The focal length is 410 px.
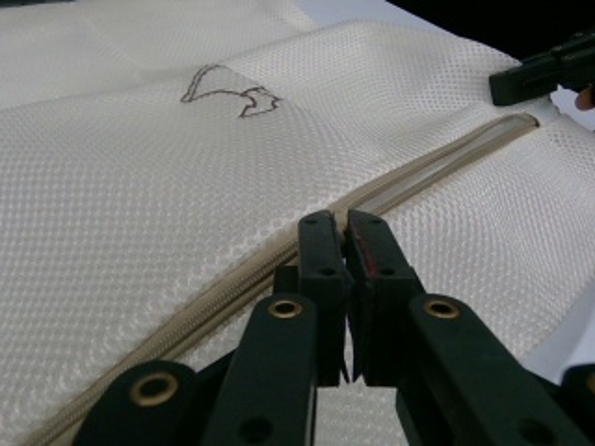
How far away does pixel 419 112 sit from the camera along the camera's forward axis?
0.288 meters

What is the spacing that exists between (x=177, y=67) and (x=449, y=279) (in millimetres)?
280

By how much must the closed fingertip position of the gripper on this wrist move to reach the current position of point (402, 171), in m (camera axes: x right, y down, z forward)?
(0.036, -0.030, 0.064)

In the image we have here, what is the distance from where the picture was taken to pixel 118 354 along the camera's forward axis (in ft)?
0.396

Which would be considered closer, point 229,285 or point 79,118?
point 229,285

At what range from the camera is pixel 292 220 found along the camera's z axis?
15.2 centimetres

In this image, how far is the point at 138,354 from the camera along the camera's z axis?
121mm

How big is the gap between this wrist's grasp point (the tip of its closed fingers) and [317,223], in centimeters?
1.3

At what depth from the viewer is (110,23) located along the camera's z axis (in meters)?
0.363

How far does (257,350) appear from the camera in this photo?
0.207ft

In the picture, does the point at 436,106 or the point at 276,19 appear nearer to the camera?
the point at 436,106

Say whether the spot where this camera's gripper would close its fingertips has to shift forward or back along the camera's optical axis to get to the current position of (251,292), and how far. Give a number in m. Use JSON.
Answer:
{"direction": "forward", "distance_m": 0.029}

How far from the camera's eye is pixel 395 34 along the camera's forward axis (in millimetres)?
320

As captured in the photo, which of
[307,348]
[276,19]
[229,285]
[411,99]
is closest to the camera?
[307,348]

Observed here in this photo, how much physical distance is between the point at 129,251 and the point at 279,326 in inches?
4.76

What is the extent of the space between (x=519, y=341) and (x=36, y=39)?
1.296ft

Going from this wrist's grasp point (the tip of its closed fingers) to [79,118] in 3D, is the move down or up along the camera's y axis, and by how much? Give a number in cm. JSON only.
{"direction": "up", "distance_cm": 6.8}

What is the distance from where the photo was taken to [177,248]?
166 millimetres

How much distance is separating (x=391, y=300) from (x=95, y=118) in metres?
0.218

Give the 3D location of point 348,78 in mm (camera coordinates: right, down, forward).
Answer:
(40, -111, 311)

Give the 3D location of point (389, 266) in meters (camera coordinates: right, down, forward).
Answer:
(0.019, 0.009, 0.082)

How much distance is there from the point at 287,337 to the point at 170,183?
0.142 metres

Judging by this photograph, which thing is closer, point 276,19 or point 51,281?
point 51,281

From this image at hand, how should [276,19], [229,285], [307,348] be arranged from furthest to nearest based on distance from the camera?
[276,19], [229,285], [307,348]

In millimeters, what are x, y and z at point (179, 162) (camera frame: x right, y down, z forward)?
(-59, -30, 201)

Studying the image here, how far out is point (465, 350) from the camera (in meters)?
0.062

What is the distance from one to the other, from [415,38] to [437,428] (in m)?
0.312
